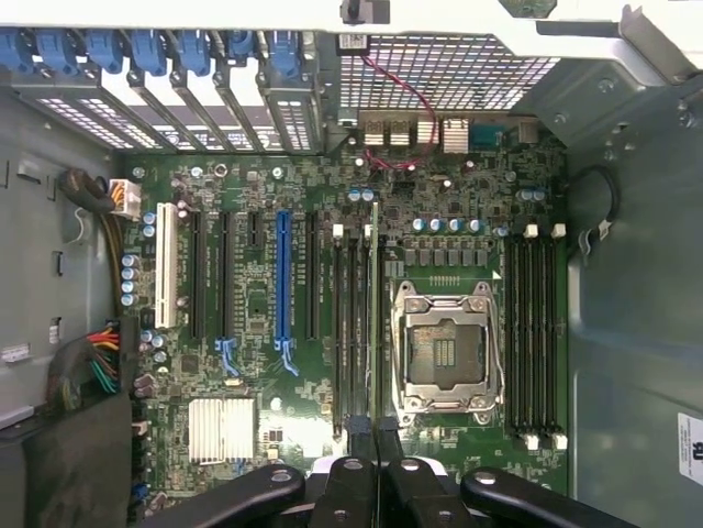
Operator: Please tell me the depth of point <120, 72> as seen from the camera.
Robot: 7.9 inches
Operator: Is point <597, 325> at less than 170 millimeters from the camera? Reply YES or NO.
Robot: NO
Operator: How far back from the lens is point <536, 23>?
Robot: 7.3 inches
